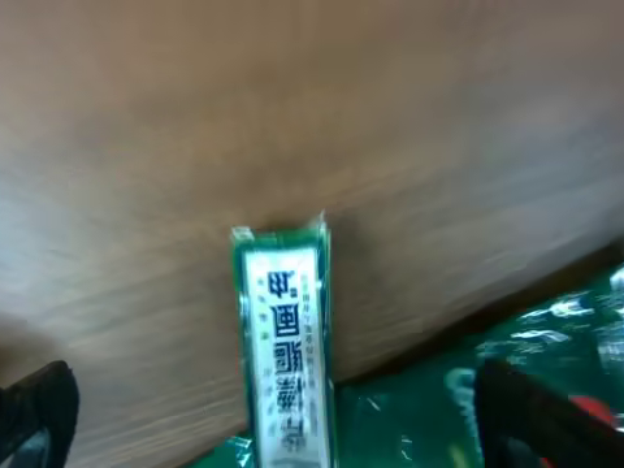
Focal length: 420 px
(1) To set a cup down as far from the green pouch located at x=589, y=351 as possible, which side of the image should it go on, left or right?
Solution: left
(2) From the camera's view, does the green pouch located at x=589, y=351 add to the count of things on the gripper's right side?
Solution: yes
